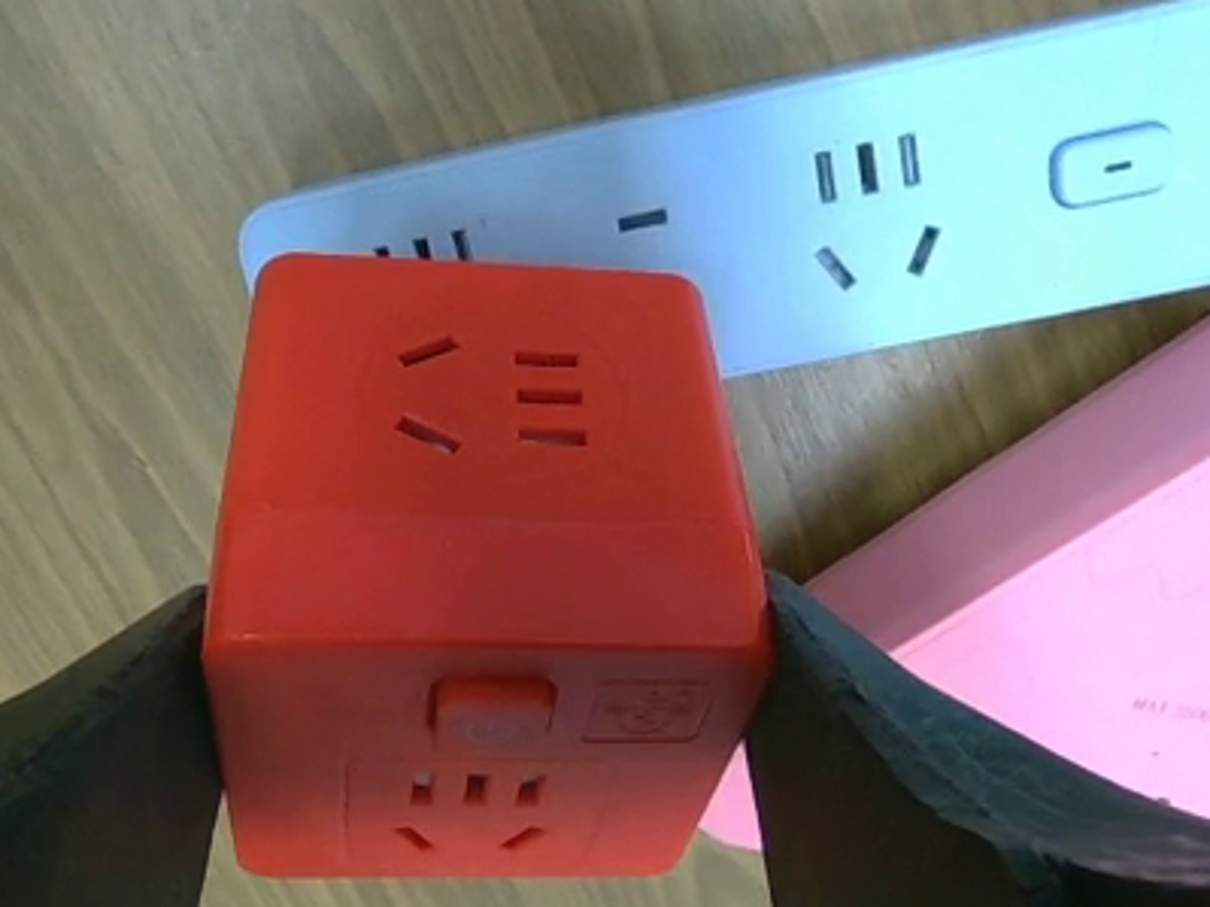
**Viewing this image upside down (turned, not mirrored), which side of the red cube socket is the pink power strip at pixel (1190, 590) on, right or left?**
left

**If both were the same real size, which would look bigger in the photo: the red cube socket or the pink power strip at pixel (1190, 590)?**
the red cube socket

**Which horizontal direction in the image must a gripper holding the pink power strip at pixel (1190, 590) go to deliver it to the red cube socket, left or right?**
left

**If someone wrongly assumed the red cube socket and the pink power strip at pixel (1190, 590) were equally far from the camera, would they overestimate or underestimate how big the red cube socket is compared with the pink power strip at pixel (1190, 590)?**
overestimate

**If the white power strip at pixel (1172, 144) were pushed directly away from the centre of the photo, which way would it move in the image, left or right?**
right

